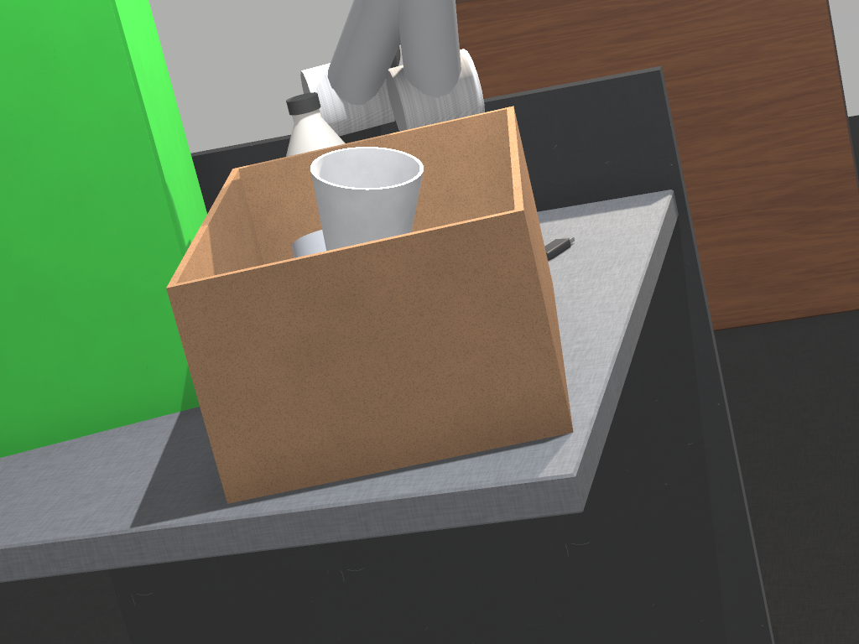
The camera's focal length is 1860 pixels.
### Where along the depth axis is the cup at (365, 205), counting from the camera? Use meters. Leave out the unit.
1.47

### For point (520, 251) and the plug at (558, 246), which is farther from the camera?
plug at (558, 246)

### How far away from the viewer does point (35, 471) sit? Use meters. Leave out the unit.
1.55

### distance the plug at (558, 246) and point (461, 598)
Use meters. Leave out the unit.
0.54

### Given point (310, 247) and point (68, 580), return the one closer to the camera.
point (310, 247)

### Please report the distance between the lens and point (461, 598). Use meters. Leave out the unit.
2.16

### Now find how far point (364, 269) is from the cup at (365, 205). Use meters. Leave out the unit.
0.16

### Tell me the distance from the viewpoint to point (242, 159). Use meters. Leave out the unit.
2.03

